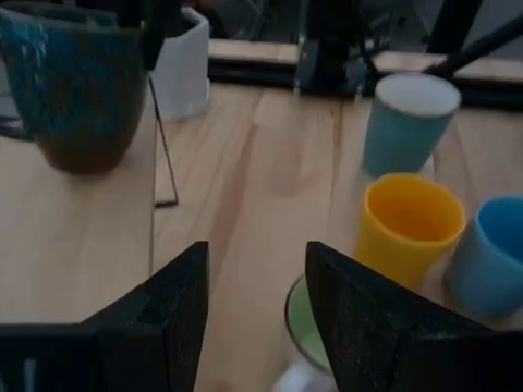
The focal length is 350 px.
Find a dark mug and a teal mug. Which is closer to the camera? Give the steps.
Dark mug: pixel (80, 59), depth ≈ 21.4 cm
Teal mug: pixel (416, 103), depth ≈ 41.0 cm
Comparison: 21.4 < 41.0
Closer: dark mug
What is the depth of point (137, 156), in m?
0.316
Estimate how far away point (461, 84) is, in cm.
61.3
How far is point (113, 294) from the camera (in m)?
0.221
